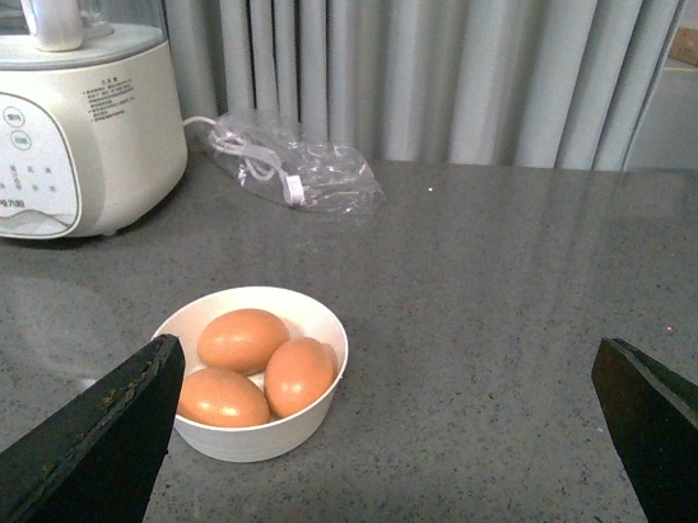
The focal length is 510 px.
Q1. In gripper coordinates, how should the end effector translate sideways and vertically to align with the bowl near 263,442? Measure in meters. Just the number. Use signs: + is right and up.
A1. (-0.047, -0.155)

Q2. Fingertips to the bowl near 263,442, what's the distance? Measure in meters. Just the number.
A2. 0.190

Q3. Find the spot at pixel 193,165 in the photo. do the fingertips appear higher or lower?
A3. lower

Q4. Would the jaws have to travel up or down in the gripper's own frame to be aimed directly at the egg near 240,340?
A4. down

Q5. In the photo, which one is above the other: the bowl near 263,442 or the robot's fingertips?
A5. the robot's fingertips

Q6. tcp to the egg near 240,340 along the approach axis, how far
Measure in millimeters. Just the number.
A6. 165

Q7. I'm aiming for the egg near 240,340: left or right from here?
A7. left

